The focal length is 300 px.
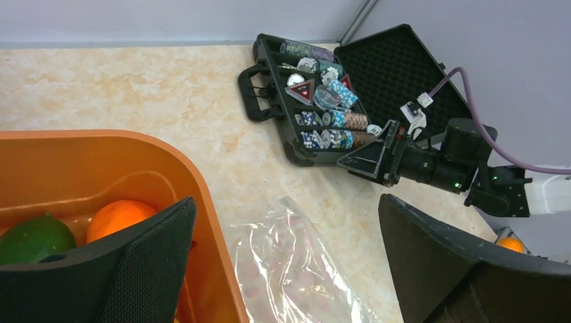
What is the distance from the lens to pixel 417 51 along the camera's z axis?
29.14 inches

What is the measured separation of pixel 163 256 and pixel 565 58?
2.808 feet

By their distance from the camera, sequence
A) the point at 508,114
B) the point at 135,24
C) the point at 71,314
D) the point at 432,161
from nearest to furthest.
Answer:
the point at 71,314, the point at 432,161, the point at 135,24, the point at 508,114

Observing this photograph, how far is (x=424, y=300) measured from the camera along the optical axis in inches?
3.91

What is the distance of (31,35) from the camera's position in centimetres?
48.3

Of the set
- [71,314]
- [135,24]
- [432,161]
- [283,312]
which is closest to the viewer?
[71,314]

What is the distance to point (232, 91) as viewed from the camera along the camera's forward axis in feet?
2.031

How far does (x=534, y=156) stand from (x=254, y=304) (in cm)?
73.3

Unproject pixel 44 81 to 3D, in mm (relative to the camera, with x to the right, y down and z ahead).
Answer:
(-362, -121, 454)

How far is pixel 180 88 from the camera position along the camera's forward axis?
1.845ft

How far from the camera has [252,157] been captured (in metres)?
0.546

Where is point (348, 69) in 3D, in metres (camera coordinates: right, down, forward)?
(0.159, -0.234, 0.765)

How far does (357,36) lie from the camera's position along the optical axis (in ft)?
3.198

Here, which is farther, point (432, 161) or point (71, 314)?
point (432, 161)

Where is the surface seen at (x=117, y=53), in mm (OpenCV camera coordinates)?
(-301, -193, 542)

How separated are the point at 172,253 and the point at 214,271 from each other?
159 mm

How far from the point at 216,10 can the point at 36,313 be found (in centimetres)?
68.8

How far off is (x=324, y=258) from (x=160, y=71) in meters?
0.445

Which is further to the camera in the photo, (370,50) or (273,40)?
(370,50)

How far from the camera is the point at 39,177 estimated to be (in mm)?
274

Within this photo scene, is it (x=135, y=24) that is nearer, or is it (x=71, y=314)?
(x=71, y=314)

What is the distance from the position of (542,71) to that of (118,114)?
0.861 metres

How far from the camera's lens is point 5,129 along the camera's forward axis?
393mm
